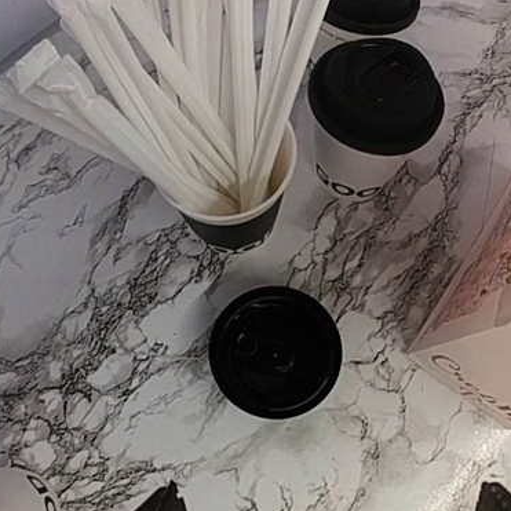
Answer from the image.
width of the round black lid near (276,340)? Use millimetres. 88 mm
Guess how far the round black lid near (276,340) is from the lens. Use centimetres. 32.3 cm
